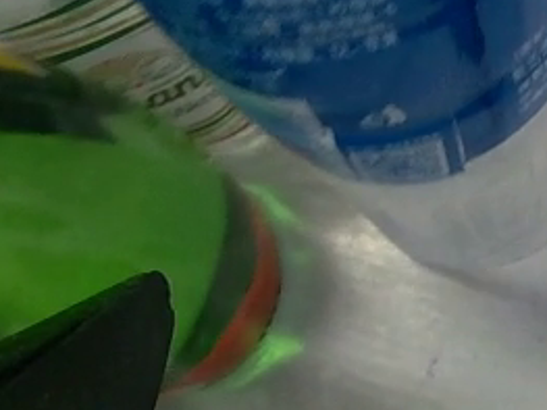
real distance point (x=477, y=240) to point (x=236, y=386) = 83 mm.
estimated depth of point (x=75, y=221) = 157 mm.
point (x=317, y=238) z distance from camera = 233 mm.
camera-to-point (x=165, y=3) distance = 87 mm.
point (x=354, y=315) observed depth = 224 mm.
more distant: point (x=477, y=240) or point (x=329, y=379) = Point (x=329, y=379).
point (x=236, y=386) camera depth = 230 mm.
